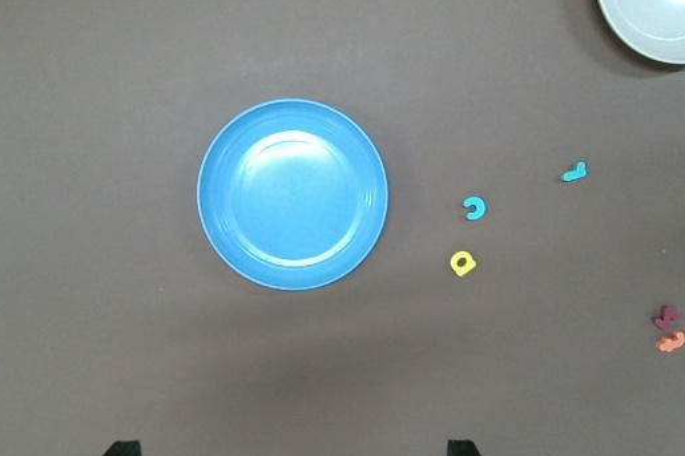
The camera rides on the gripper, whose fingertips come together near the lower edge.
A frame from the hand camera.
L/R of the blue plate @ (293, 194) w.r.t. gripper: left
measured depth of the blue plate: 551 mm
